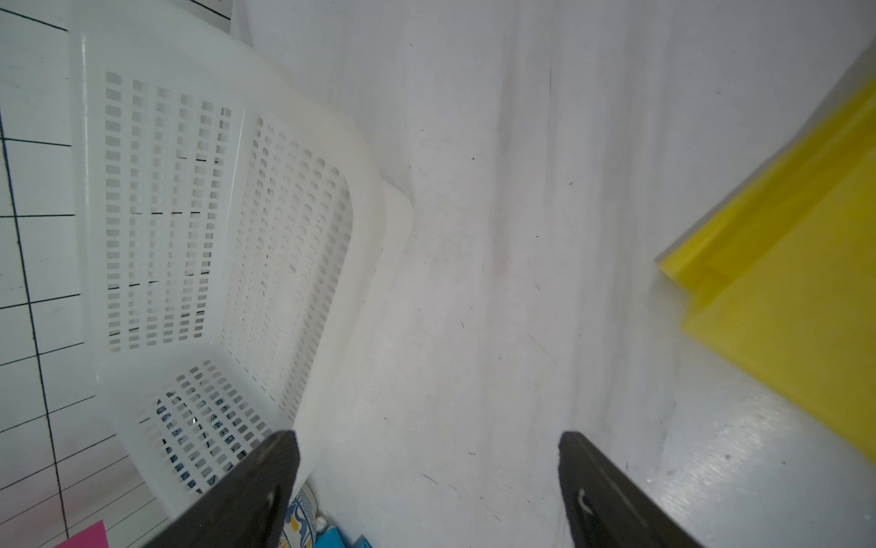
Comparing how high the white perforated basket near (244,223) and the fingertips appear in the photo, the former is higher.
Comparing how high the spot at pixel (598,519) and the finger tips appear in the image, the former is lower.
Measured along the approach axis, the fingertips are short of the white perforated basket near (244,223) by 248 mm.
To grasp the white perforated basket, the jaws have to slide left.
